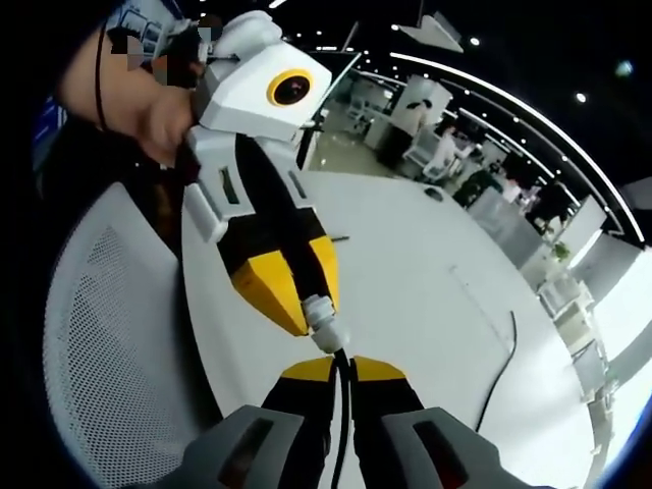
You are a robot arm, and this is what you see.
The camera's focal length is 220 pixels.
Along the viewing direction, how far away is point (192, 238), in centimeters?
The depth is 31.1 cm.
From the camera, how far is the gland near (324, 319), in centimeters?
The camera is 11.0 cm from the gland near (324, 319).
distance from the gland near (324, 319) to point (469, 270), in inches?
I get 24.1 in.
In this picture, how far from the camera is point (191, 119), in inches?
3.7 in.
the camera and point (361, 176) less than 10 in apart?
No
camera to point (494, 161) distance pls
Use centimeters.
About 322.7 cm.
